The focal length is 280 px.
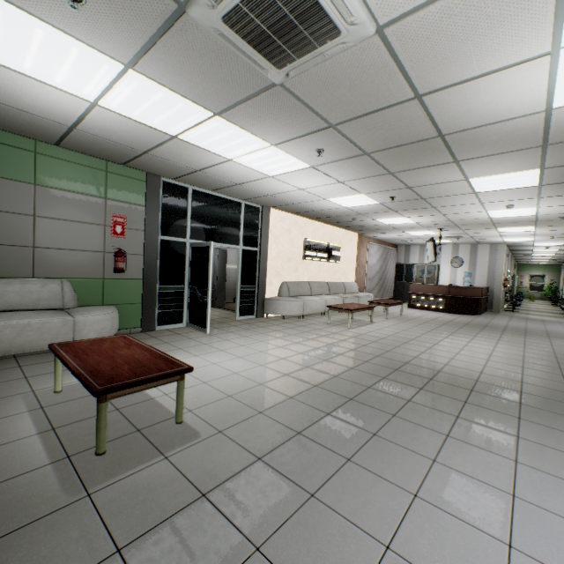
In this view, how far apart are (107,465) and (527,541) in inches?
106

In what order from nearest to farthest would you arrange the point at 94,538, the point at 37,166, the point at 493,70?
the point at 94,538 < the point at 493,70 < the point at 37,166

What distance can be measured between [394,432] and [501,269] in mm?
14455

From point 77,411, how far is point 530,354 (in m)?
7.80

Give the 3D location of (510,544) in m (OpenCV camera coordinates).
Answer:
(1.29, 1.48, 1.60)

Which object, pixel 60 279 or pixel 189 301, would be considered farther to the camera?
pixel 189 301

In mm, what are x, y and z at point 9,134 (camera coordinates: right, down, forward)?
(-4099, -2218, 4238)

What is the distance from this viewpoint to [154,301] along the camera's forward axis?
6051 mm

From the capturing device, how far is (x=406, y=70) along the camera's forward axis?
248 cm

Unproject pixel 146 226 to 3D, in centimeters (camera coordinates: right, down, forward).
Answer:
(-279, -115, 581)

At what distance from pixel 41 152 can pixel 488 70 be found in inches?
237

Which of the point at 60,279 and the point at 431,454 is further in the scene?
the point at 60,279

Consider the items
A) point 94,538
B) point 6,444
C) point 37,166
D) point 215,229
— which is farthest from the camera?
point 215,229

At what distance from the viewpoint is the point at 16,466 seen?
1969 mm

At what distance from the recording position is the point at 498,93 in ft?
8.95

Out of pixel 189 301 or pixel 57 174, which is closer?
pixel 57 174

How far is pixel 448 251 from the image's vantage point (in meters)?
15.0

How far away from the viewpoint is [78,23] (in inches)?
86.0

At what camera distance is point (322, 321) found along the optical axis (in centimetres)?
845

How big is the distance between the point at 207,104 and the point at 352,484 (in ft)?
12.7

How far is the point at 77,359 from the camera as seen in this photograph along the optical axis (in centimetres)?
262

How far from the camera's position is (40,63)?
8.73ft

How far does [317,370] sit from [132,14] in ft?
14.0
